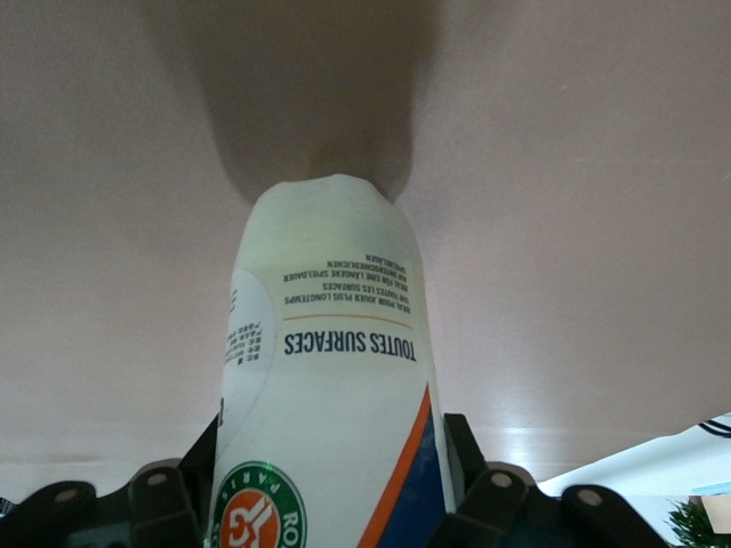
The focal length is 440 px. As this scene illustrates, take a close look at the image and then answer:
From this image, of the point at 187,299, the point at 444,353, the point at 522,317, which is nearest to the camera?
the point at 187,299

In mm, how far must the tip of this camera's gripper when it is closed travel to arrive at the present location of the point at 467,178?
120

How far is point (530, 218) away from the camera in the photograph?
21.0cm

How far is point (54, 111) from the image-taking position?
0.516ft

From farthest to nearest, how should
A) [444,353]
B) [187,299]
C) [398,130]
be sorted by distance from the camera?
[444,353] > [187,299] > [398,130]

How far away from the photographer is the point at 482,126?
0.165m

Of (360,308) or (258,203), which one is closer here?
(360,308)

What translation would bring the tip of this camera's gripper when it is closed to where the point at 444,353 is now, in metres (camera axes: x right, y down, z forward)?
(0.070, -0.004, 0.182)

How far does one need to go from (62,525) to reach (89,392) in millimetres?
384

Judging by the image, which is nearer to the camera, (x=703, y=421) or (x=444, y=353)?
(x=444, y=353)

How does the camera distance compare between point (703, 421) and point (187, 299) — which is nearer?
point (187, 299)

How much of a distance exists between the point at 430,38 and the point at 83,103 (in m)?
0.122

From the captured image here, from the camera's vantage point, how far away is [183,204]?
7.88 inches

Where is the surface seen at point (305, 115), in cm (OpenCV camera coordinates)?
(-2.3, -5.9, 16.1)

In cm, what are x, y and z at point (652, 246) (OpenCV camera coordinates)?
(14.8, -1.7, 22.9)

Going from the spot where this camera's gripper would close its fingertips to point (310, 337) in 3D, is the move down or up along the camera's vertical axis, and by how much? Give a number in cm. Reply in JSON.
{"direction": "up", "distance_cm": 4.6}

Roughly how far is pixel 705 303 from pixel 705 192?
0.121 metres

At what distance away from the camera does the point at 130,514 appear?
0.337ft

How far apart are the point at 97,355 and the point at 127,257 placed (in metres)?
0.155

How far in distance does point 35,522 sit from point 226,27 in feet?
0.448

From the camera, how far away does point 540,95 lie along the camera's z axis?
15.4 centimetres

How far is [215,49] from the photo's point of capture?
0.139m

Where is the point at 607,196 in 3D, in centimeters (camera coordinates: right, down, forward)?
(10.7, -3.7, 19.8)

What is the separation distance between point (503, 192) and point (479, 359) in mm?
193

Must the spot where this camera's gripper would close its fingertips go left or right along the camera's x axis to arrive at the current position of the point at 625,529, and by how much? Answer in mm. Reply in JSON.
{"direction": "right", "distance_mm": 64}

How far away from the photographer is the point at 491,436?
22.87 inches

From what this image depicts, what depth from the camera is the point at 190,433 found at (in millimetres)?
549
